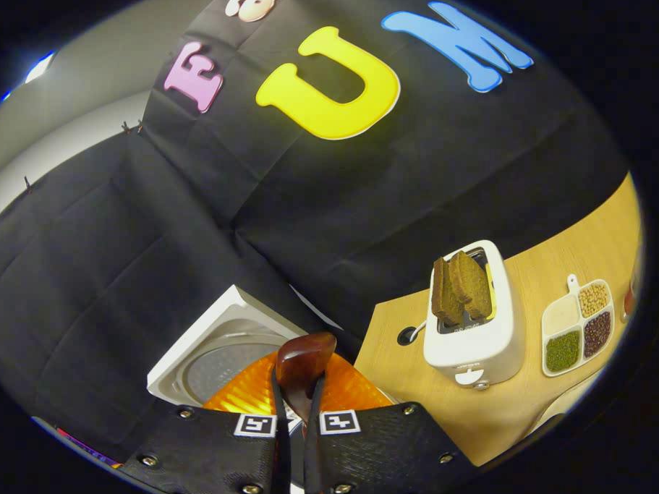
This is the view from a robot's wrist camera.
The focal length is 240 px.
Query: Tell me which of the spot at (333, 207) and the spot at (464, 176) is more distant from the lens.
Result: Looks like the spot at (333, 207).
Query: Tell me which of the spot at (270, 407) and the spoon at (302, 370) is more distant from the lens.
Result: Looks like the spoon at (302, 370).
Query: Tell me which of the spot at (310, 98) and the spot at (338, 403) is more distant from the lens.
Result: Looks like the spot at (310, 98).
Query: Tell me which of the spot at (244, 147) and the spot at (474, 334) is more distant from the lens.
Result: Looks like the spot at (244, 147).
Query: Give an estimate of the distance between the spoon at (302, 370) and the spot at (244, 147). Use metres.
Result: About 0.626 meters apart.
